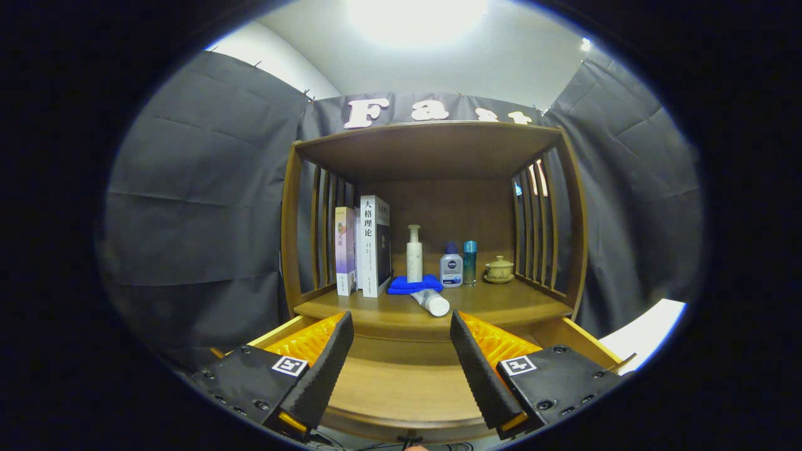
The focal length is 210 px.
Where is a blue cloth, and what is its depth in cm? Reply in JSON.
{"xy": [399, 287], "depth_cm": 48.1}
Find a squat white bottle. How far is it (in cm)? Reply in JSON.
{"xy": [452, 260], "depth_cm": 52.0}
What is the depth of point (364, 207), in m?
0.462
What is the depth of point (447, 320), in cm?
31.5
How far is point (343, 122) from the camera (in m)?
1.138
